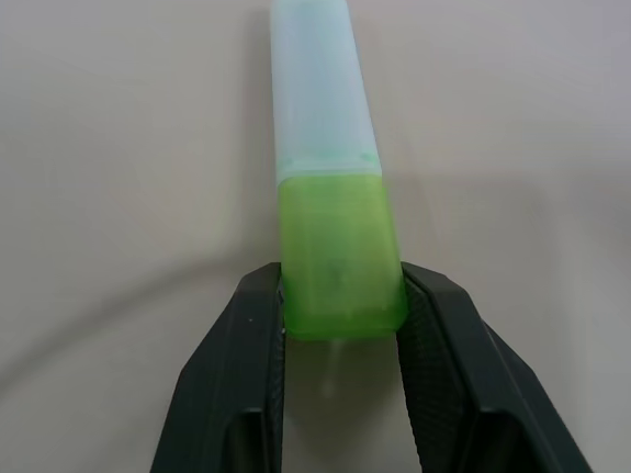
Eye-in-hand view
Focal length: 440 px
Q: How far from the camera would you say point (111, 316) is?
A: 3.7 inches.
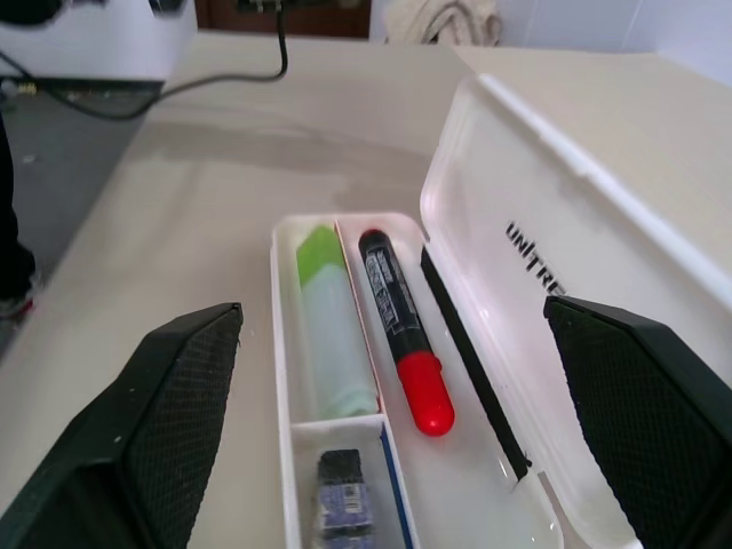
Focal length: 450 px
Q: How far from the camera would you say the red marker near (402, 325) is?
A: 8.2 inches.
